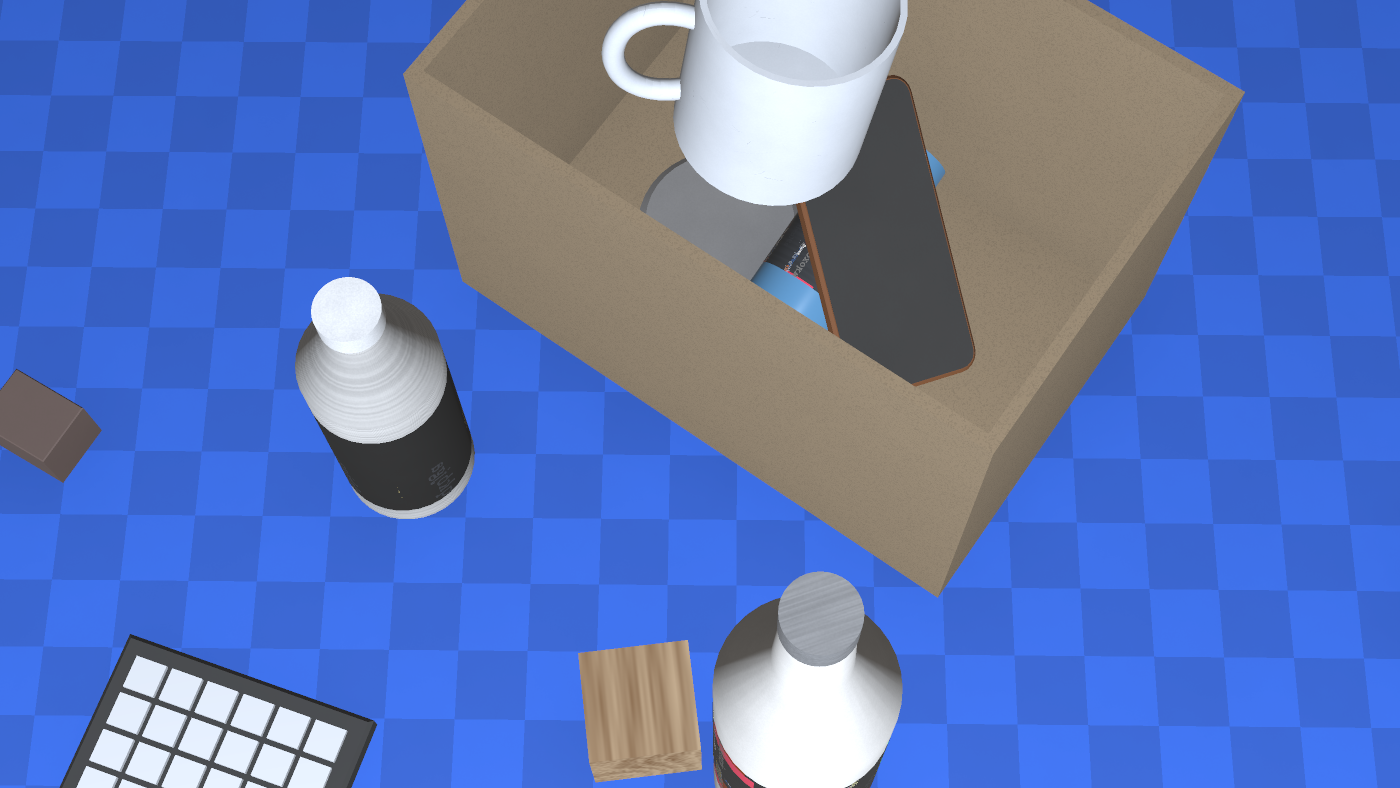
From the camera's viewpoint, the farther of the mug seen at (761, 110) and the block seen at (44, 426) is the block.
From where the picture was taken, the spot at pixel (522, 248) is about nine hundred seventy-seven millimetres away.
Of the bottle seen at (805, 692) and the spot at pixel (261, 177), the one farther from the camera is the spot at pixel (261, 177).
Relative to the camera, the spot at pixel (886, 577) sits at a depth of one thousand twenty-eight millimetres.
The Euclidean distance from the mug seen at (761, 110) to the bottle seen at (805, 692) measures two hundred forty-nine millimetres.
The spot at pixel (78, 681) has a depth from the camera of one thousand twelve millimetres.
